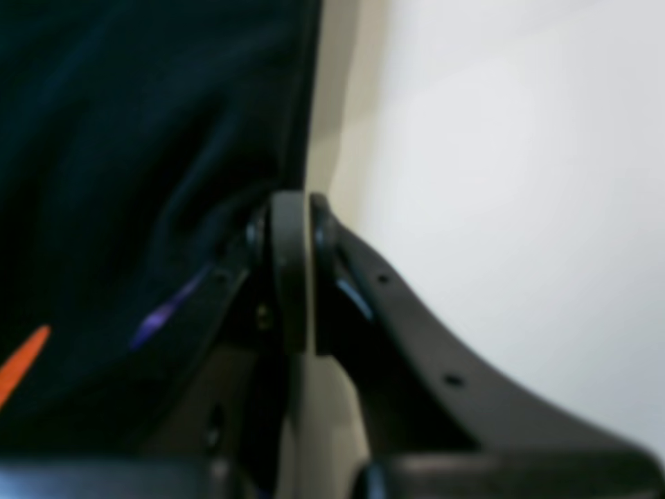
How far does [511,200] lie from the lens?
0.121m

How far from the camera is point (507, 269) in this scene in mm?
116

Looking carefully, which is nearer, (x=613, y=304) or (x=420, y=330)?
(x=420, y=330)

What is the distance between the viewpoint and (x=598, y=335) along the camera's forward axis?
10.9 cm

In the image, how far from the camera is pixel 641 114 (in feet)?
0.411

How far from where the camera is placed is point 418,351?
63mm

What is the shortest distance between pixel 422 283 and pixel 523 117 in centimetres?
6.4

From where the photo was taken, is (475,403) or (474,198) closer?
(475,403)

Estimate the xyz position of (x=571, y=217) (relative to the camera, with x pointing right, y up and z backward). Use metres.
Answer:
(0.071, 0.009, -0.119)

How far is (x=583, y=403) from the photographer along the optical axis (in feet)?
0.343

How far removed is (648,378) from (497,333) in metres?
0.039

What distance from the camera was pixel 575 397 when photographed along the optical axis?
10.5cm

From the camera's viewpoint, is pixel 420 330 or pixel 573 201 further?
pixel 573 201

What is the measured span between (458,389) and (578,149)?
0.338 feet

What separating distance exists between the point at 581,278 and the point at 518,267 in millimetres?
17

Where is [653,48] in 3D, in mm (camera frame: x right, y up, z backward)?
(105, 66, -131)

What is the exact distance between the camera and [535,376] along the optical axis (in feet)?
0.350

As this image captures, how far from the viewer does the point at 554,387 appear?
0.106 meters

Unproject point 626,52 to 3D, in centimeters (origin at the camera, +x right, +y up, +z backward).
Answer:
(9.6, 6.5, -13.1)

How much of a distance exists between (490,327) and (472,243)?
0.025 m

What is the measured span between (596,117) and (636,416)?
0.288 feet
